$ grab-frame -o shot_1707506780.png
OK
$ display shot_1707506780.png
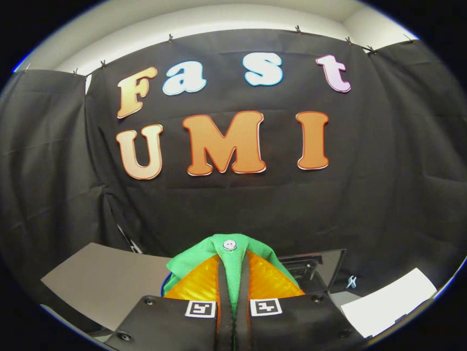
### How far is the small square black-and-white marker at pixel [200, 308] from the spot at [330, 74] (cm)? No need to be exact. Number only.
107

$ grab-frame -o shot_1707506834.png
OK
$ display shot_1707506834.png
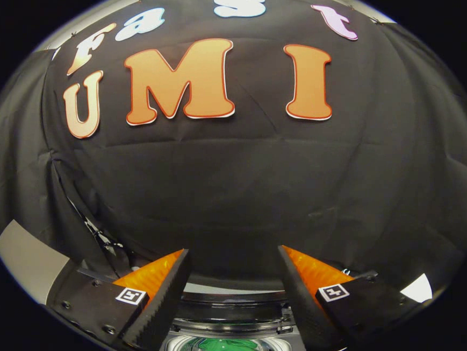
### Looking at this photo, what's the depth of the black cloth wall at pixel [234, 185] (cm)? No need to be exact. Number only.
59

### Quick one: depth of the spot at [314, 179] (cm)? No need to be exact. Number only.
56

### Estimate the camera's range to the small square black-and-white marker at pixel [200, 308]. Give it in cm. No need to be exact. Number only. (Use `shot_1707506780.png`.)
6

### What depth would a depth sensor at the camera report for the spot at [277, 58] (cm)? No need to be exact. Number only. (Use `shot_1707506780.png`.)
70

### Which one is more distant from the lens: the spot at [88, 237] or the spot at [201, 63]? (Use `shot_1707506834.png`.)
spot at [88, 237]

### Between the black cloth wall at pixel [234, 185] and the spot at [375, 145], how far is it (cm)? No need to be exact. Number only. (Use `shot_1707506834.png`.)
56

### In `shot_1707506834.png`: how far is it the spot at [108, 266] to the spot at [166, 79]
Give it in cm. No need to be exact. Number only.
141

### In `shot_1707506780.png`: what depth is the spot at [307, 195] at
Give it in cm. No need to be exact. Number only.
80

